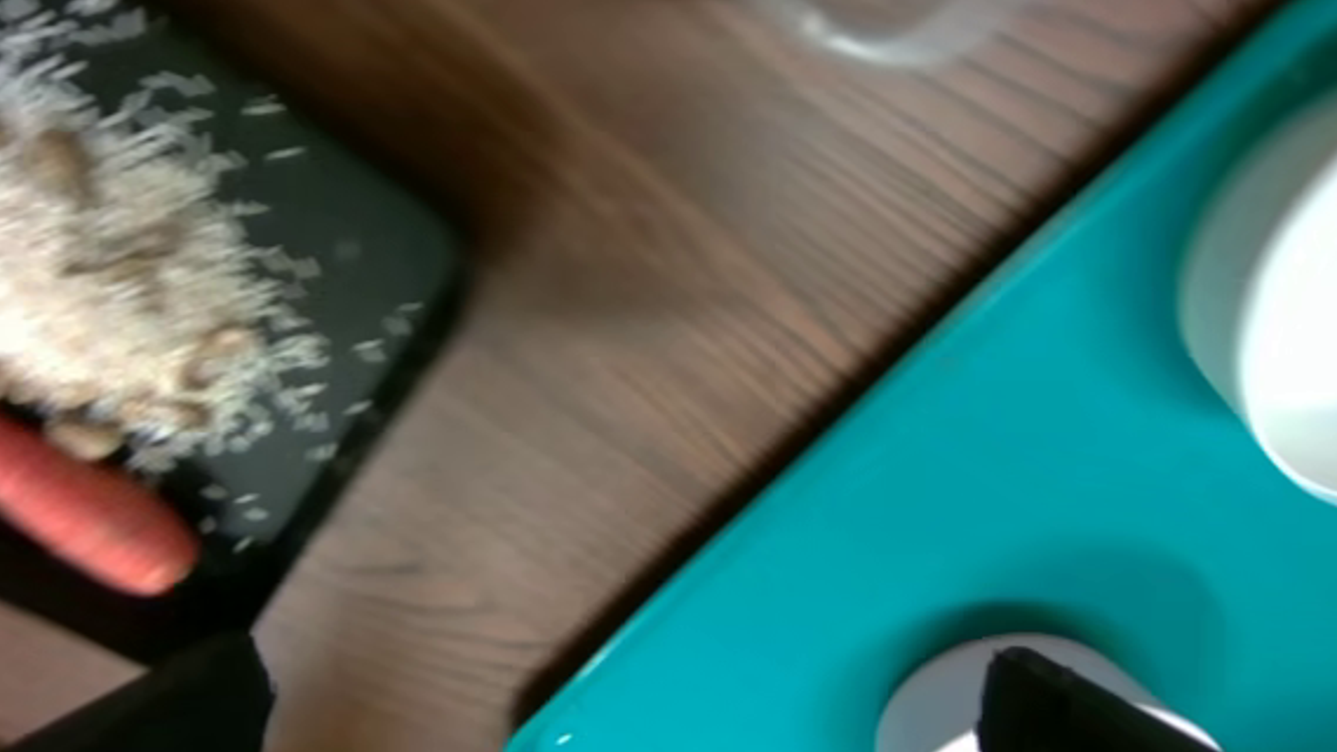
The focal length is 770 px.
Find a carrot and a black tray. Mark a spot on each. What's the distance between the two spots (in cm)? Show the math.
Carrot: pixel (85, 511), depth ≈ 23.9 cm
Black tray: pixel (346, 219), depth ≈ 22.1 cm
Gap in the image plane ≈ 12.5 cm
Depth gap = 23.9 − 22.1 = 1.8 cm
Distance = √(gap in the image plane² + depth gap²) = √(12.5² + 1.8²) = 12.6 cm
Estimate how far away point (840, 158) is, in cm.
21.7
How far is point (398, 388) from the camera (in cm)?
24.6
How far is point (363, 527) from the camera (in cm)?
27.4
